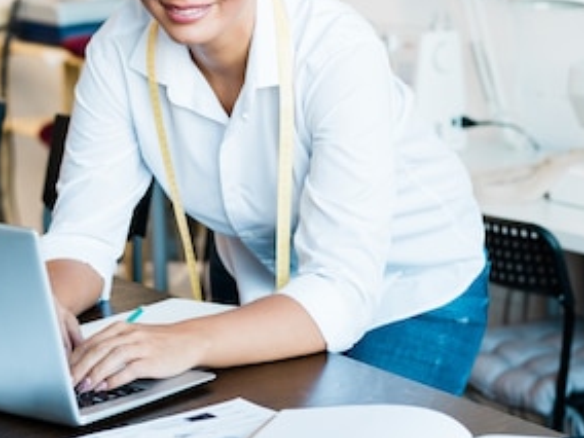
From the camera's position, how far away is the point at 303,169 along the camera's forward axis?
7.04 feet

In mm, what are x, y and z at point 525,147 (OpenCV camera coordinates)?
(527, -163, 3861)

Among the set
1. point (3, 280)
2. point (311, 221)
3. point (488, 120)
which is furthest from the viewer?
point (488, 120)

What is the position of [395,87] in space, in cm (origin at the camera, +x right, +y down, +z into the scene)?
(14, -18, 228)

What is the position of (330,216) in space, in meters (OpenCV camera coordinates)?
(0.05, 0.00, 2.04)

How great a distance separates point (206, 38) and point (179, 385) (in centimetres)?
44

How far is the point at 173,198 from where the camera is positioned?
2.25 meters

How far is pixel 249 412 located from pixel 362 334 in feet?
1.43

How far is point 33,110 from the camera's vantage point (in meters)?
5.64

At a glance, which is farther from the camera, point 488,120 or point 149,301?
point 488,120

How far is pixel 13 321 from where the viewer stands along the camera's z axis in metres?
1.69

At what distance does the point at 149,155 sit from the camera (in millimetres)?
2238

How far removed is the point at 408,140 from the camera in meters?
2.29

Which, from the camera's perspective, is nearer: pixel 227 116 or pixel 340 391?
pixel 340 391

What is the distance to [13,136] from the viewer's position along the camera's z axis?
5.63 metres

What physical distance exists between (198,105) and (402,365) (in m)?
0.44

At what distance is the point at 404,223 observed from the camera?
7.54ft

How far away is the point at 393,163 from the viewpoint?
2179 millimetres

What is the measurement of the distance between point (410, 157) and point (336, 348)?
1.27ft

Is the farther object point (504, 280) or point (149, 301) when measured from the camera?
point (504, 280)

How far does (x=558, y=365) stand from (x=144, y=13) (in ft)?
4.13

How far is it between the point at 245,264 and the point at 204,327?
1.40ft

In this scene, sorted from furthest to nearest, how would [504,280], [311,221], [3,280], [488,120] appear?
1. [488,120]
2. [504,280]
3. [311,221]
4. [3,280]
